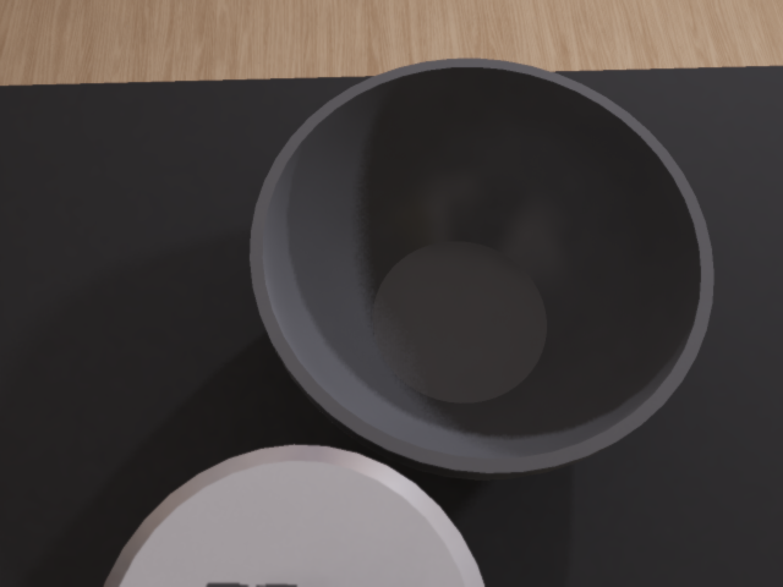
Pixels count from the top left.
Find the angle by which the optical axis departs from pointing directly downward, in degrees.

24 degrees

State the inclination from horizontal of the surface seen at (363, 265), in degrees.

40 degrees

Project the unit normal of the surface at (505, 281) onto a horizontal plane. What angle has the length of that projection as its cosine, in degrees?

90 degrees

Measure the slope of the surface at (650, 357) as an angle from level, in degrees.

73 degrees

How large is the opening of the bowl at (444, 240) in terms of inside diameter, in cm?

12.6 cm

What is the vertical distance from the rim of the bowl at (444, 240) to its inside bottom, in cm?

6.0 cm

